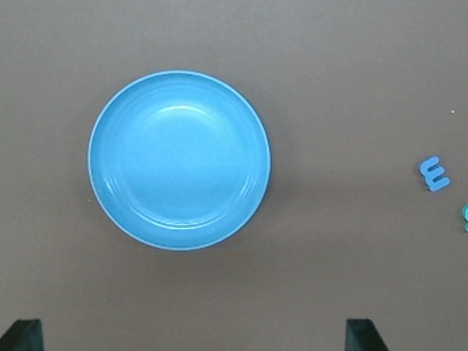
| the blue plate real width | 20 centimetres. |
